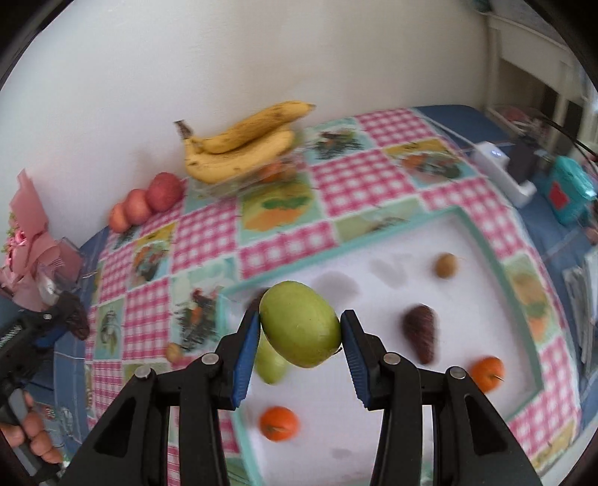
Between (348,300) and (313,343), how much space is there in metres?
0.127

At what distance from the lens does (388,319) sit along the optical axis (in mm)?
200

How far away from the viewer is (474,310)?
6.87 inches

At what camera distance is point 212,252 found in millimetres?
297

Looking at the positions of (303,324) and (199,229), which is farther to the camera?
(199,229)

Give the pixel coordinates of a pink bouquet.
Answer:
(30,239)

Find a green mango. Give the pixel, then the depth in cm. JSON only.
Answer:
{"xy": [301, 323], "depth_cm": 10.3}

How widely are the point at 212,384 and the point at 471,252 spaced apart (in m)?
0.265

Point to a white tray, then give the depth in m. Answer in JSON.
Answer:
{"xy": [486, 262], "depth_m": 0.181}

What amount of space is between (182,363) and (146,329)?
0.094 meters

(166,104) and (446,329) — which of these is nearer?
(446,329)

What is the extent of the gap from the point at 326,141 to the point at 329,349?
359mm

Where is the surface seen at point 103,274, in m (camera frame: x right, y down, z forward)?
(-0.429, 0.039, 0.371)

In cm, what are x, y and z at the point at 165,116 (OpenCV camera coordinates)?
(-25.2, -26.6, 32.2)

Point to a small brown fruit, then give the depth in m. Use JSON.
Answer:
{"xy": [174, 351], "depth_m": 0.228}

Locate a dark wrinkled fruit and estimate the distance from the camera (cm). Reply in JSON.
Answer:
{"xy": [421, 333], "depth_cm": 16.1}

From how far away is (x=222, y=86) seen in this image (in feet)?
1.004

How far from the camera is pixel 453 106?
0.347 metres

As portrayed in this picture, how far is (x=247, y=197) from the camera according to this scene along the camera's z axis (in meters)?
0.339

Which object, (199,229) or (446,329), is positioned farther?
(199,229)

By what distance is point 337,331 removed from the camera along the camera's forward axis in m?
0.104

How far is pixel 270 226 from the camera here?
0.289m
